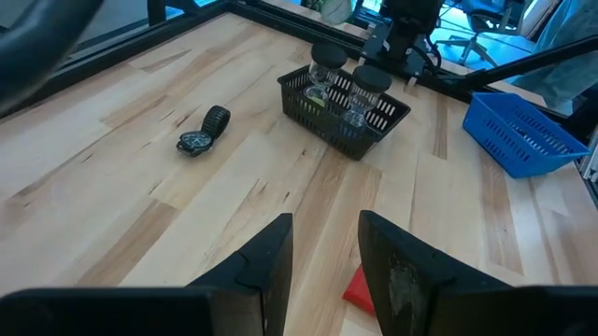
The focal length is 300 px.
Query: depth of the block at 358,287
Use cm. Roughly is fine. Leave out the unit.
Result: 26
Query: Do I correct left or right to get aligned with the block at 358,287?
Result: right
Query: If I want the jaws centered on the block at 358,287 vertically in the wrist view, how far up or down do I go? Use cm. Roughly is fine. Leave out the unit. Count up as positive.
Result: -13
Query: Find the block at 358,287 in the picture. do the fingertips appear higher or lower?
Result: higher
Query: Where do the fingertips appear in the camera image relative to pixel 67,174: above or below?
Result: below
